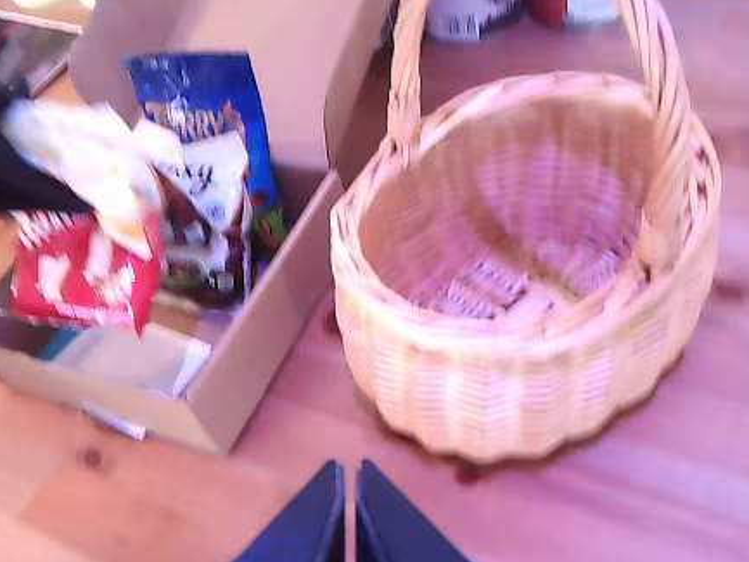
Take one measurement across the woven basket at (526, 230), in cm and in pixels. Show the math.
True size ≈ 18.4 cm
Edge pixels: (383, 142), (715, 245)
Apparent size = sqrt((715 - 383)^2 + (245 - 142)^2) = 348 px
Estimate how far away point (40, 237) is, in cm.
48.3
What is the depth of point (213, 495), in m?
0.486
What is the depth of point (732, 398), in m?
0.447
